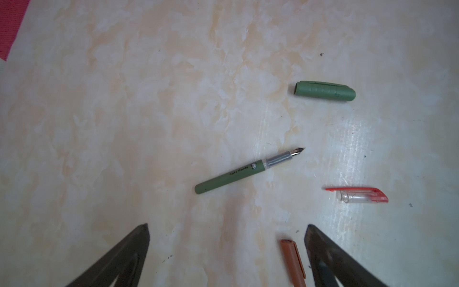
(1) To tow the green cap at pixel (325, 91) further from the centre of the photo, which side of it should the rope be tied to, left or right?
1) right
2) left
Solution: 1
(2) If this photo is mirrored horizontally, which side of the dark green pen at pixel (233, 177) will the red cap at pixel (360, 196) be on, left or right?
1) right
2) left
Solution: 2
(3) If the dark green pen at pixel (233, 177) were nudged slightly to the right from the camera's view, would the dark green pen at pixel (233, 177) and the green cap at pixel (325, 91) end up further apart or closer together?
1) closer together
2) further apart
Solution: 1
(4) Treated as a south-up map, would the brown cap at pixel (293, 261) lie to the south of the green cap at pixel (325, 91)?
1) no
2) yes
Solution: 1
